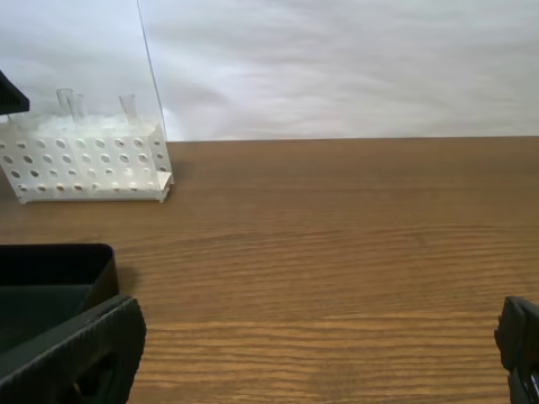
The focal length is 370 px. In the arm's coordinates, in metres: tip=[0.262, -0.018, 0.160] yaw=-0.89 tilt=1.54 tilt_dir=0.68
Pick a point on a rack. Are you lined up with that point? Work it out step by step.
Rack: at (83, 163)
Going straight down, the gripper lands: below the picture
Error right in the picture ~ -0.290 m
Error up in the picture ~ 0.326 m
Picture right, in the arm's axes = (cos(yaw), sin(yaw)) = (cos(-0.89), sin(-0.89)) = (0.629, -0.777)
Picture up, in the arm's axes = (-sin(yaw), cos(yaw)) = (0.777, 0.629)
Move = error right * picture right + error up * picture up = -0.290 * (0.629, -0.777) + 0.326 * (0.777, 0.629) = (0.071, 0.430) m
New position = tip + move = (0.262, -0.018) + (0.071, 0.430) = (0.333, 0.412) m
Length of the move = sqrt(0.071**2 + 0.430**2) = 0.436 m
Lined up (within 0.02 m)? 0.436 >= 0.02, so no
